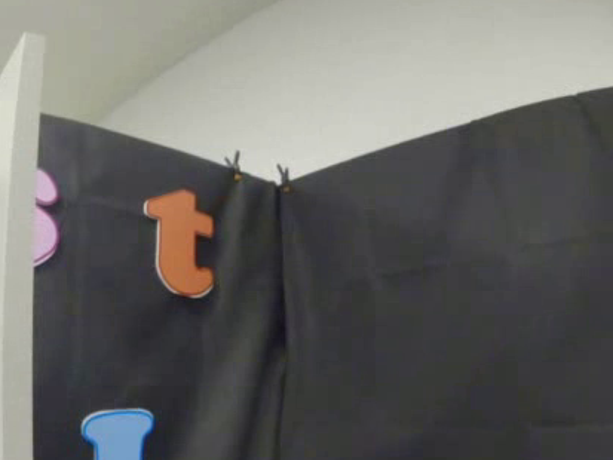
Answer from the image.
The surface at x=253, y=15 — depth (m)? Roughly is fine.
Maybe 1.7 m.
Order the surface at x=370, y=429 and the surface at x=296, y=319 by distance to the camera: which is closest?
The surface at x=370, y=429, it seems.
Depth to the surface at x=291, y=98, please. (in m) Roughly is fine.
About 1.5 m.
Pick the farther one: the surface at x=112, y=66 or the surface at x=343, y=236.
My answer is the surface at x=112, y=66.
